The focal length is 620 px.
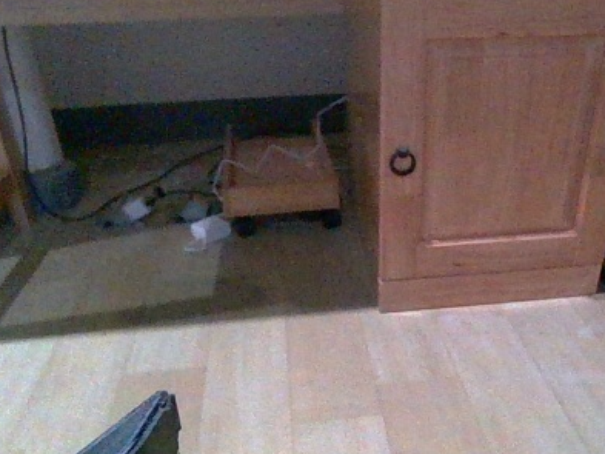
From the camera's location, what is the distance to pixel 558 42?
0.90 meters

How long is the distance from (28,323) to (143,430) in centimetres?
116.2

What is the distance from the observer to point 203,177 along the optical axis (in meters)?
1.69

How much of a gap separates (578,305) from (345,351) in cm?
42.3

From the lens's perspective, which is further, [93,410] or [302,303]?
[302,303]

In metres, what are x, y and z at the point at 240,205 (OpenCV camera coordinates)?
(-0.132, -0.045, 1.389)

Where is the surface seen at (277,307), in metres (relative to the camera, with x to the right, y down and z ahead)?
(-0.042, 0.146, 1.114)

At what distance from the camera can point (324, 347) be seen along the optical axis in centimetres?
99.7

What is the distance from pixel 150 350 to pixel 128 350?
0.04m

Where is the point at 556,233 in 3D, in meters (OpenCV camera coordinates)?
(0.441, 0.010, 1.025)

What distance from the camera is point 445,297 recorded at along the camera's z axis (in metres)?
1.07

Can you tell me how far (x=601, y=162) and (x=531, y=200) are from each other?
12.7 centimetres

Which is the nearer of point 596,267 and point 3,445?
point 3,445

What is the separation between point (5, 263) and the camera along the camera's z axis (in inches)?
53.71

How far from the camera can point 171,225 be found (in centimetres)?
145.9

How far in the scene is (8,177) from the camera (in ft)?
4.75

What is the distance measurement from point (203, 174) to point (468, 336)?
959mm

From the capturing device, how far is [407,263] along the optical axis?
1052mm

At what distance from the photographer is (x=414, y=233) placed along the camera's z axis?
102.9 centimetres

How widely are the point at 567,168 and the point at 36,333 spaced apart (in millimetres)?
950
